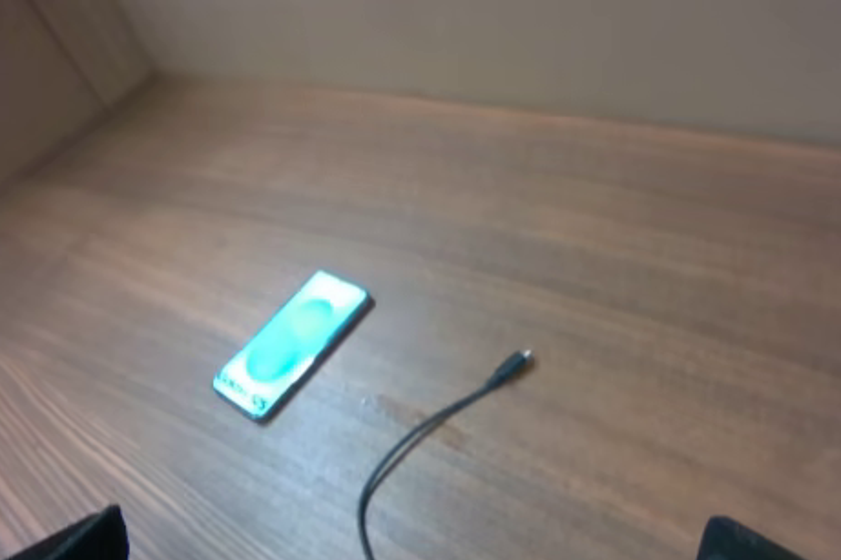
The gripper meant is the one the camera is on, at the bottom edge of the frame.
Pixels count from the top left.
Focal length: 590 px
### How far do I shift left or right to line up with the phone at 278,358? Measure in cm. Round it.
left: 11

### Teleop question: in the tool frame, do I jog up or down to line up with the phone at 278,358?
down

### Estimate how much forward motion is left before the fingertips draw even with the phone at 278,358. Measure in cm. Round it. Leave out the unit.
37

